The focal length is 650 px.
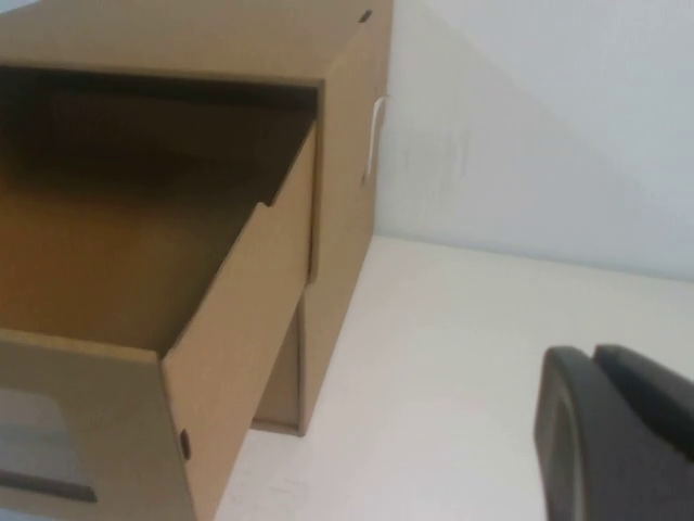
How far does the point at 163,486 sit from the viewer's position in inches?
11.05

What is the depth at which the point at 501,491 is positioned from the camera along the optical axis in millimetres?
478

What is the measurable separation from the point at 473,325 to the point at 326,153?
0.306m

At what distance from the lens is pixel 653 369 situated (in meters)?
0.103

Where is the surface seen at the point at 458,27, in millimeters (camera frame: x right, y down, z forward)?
(118, -237, 650)

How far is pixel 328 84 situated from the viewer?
38.3 cm

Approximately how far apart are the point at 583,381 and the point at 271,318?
0.278 m

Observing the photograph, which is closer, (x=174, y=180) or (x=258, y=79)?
(x=258, y=79)

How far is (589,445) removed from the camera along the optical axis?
81 mm

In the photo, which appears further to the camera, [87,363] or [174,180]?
[174,180]

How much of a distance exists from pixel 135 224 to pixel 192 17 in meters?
0.167

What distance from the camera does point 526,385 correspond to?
574 millimetres

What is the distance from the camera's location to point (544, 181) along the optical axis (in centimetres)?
71.1

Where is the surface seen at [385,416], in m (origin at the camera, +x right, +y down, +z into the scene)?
(0.039, 0.123, 0.541)

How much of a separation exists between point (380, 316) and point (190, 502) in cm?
39.6

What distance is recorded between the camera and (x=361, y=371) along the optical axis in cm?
58.9

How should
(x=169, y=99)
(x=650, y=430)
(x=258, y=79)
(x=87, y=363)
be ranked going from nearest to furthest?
(x=650, y=430) < (x=87, y=363) < (x=258, y=79) < (x=169, y=99)
